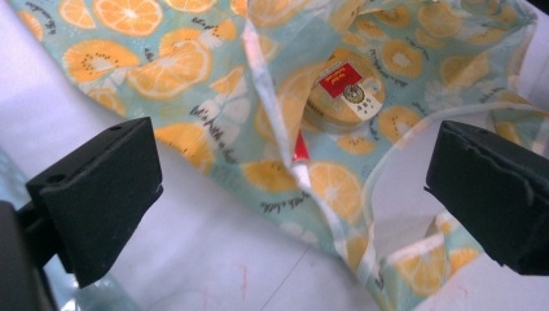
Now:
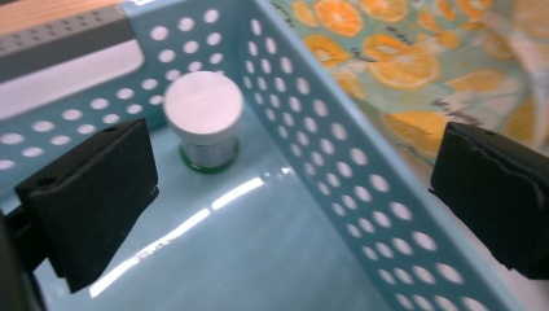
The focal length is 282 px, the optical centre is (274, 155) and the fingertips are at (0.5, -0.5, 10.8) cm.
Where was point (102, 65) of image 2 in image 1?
out of view
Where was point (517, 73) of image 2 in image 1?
[246, 70]
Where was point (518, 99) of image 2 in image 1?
[250, 101]
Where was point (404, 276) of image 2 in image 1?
out of view
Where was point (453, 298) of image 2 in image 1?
out of view
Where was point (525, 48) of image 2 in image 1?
[251, 41]
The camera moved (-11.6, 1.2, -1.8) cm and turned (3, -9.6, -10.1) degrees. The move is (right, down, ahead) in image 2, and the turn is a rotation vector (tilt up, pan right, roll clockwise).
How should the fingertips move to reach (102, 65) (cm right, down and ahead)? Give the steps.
Same point in image 1: out of view, so can't triangulate
Depth by eye: about 14.6 cm
Right of the camera = (x - centre x) * depth / focal length = (102 - 274) * 14.6 / 282 = -8.9 cm
Down from the camera = (y - centre y) * depth / focal length = (65 - 155) * 14.6 / 282 = -4.7 cm
Offset = (right, down, depth) - fingertips = (-8.9, -4.7, 14.6) - (0.5, -0.5, 10.8) = (-9.4, -4.2, 3.8) cm
Between the fingers? no
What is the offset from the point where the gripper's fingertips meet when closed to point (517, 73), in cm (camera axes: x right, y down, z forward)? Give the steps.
Same point in image 1: (246, 70)
Lens distortion: small
Without the rotation = (246, 70) rotated by (-3, 9.6, 10.1) degrees = (307, 86)
Shift in x = 307 - 517 = -210 px
Pixels from centre = 307 - 274 = 33 px
Depth = (focal length * move right - pixels from centre * move ahead) / shift = (282 * (-11.6) - 33 * (-1.8)) / (-210) = (-3271.2 - (-59.4)) / (-210) = -3211.8 / (-210) = 15.3 cm
Right of the camera = (x - centre x) * depth / focal length = (517 - 274) * 15.3 / 282 = 13.2 cm
Down from the camera = (y - centre y) * depth / focal length = (73 - 155) * 15.3 / 282 = -4.4 cm
Offset = (right, down, depth) - fingertips = (13.2, -4.4, 15.3) - (0.5, -0.5, 10.8) = (12.7, -3.9, 4.5) cm
Between the fingers? no
